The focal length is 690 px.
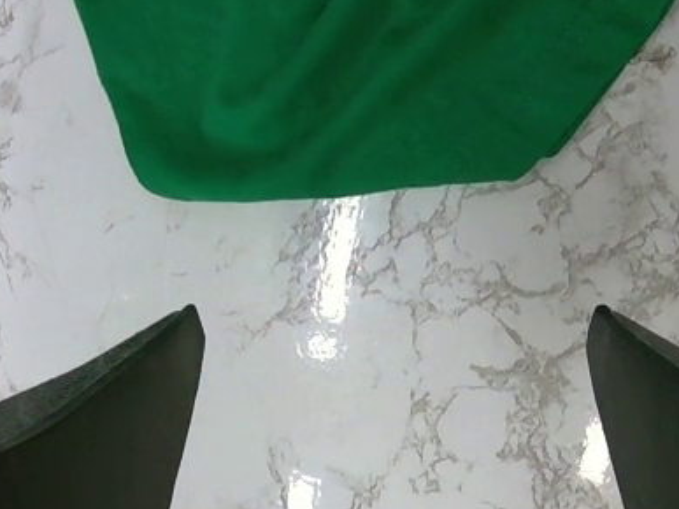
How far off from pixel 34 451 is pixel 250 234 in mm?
178

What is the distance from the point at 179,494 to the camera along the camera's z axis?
0.305m

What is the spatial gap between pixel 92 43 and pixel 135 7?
0.075 ft

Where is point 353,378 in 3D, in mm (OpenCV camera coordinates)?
(6, 46, 260)

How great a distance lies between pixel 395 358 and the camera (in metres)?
0.252

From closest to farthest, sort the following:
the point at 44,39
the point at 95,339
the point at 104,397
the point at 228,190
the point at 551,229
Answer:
the point at 104,397, the point at 551,229, the point at 228,190, the point at 44,39, the point at 95,339

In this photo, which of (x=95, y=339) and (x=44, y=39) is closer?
(x=44, y=39)

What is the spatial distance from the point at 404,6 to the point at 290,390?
14.9 cm

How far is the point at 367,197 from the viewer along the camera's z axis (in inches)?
9.48

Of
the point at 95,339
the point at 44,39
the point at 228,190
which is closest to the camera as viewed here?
the point at 228,190

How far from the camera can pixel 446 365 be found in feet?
0.805

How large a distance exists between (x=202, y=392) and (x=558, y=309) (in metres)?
0.148

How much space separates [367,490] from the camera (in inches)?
10.63

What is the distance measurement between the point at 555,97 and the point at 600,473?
0.130 meters

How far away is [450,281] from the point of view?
9.33 inches

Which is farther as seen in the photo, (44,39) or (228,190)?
(44,39)

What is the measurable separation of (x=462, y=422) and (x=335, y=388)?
0.049 metres

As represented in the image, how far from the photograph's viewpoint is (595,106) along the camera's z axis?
206 millimetres

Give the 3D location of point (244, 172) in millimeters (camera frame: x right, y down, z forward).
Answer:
(-33, -29, 245)

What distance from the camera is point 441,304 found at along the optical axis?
0.240 m

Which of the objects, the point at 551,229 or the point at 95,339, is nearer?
the point at 551,229

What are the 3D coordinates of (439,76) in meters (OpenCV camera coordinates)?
(0.032, -0.057, 0.214)

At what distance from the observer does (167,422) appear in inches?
5.19
